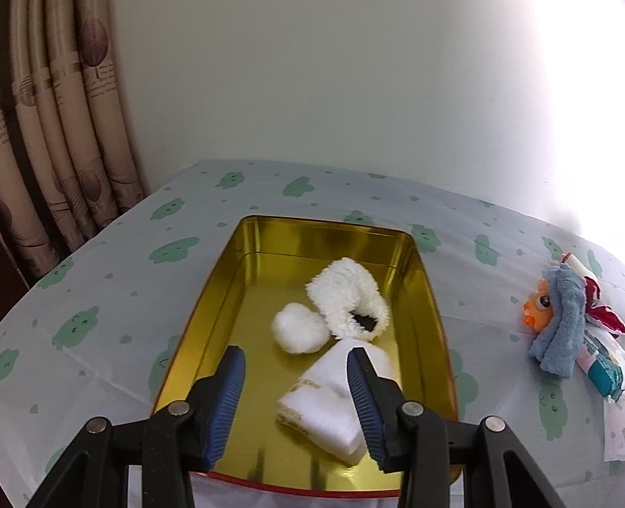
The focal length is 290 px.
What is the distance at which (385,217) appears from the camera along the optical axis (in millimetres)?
400

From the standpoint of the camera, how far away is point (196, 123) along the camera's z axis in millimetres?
544

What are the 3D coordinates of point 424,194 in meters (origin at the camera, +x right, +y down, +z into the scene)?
(0.189, -0.102, 0.454)

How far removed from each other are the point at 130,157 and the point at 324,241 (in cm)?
63.6

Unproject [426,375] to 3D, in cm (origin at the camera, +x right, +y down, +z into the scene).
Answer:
(9.1, 9.3, 19.7)

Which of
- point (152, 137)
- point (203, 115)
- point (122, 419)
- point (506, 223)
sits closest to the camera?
point (122, 419)

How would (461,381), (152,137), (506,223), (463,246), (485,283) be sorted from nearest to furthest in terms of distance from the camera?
1. (461,381)
2. (485,283)
3. (463,246)
4. (506,223)
5. (152,137)

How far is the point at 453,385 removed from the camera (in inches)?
5.96

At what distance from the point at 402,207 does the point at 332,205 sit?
10.9cm

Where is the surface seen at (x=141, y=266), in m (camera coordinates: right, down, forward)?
(-0.202, 0.011, 0.297)

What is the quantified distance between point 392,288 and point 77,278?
1.236 feet

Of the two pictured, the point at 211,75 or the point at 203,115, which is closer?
the point at 211,75

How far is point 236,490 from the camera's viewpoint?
0.422 feet

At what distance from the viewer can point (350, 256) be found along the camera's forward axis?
30.7 cm

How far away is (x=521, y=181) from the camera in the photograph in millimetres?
406

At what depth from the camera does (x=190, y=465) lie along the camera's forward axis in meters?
0.054

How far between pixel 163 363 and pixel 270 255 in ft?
0.519

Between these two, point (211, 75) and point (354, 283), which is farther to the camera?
point (211, 75)

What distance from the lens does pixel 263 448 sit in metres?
0.158

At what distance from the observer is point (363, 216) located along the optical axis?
1.301 ft

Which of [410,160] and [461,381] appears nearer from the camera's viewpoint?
[461,381]

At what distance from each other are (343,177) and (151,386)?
432 mm

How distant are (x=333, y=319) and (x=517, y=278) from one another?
27.9cm
